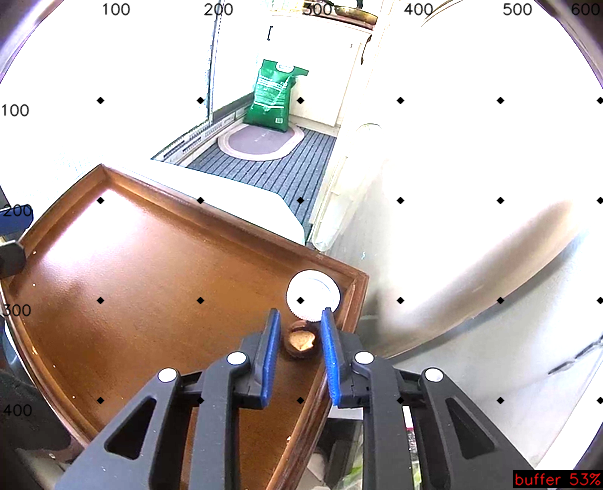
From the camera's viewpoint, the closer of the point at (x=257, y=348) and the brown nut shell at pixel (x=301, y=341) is the point at (x=257, y=348).
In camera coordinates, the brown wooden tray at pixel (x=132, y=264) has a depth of 12.6 centimeters.
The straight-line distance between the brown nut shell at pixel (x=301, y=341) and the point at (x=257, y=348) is 3.7 centimeters.
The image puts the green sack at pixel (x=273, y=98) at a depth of 105.7 centimeters.
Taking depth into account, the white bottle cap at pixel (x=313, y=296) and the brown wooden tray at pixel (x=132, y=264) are 12.3 centimeters apart.
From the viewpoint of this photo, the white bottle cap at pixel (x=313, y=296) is 13.1 centimeters away.
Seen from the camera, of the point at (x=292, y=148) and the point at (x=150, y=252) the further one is the point at (x=292, y=148).
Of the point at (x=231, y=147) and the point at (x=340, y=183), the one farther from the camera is the point at (x=231, y=147).
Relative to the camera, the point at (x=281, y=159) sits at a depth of 100.5 centimeters.
